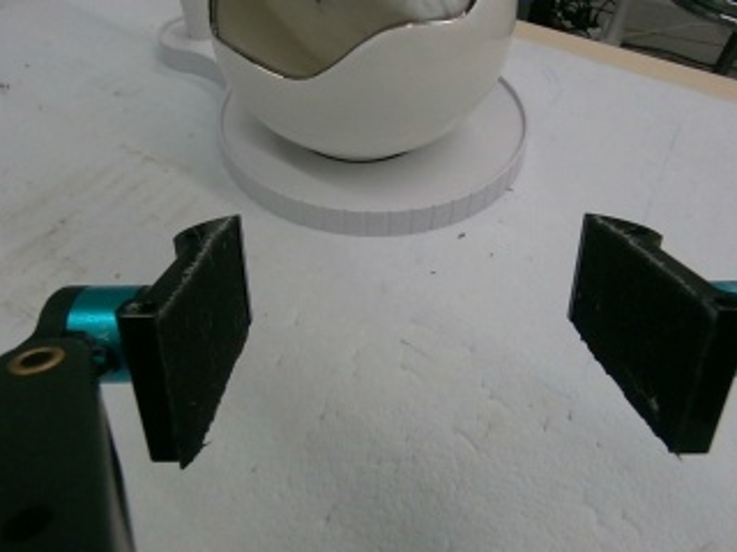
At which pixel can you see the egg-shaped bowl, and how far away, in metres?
(360, 70), 0.177 metres

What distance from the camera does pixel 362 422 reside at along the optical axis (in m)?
0.18

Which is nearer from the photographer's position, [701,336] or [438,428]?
[701,336]

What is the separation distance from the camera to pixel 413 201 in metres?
0.23

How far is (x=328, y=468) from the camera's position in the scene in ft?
0.54

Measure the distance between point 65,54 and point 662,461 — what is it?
410 mm

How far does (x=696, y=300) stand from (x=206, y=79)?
1.034 feet

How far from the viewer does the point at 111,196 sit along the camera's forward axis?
0.814ft

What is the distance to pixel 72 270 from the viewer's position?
0.713 feet

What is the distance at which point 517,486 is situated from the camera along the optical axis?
0.16 metres

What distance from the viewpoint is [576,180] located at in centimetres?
26.1

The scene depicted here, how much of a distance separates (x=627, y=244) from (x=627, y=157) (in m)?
0.21

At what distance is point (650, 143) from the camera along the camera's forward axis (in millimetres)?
282

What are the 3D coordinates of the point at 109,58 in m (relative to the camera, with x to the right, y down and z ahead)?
(-0.174, -0.146, 0.335)

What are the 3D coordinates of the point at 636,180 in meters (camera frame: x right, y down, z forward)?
(0.141, -0.050, 0.261)

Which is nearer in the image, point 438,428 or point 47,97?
point 438,428

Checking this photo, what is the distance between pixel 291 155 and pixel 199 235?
16.0 cm
